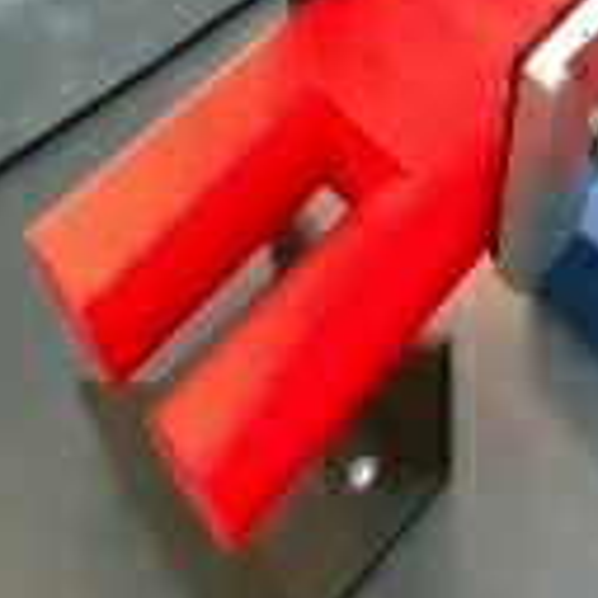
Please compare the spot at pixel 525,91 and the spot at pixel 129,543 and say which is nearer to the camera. spot at pixel 525,91
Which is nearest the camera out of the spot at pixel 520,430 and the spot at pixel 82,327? spot at pixel 82,327
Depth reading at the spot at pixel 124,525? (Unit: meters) 0.330
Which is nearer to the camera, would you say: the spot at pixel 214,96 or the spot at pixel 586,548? spot at pixel 214,96
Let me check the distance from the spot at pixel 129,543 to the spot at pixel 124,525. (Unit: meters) 0.007
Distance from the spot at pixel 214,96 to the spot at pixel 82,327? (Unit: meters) 0.040
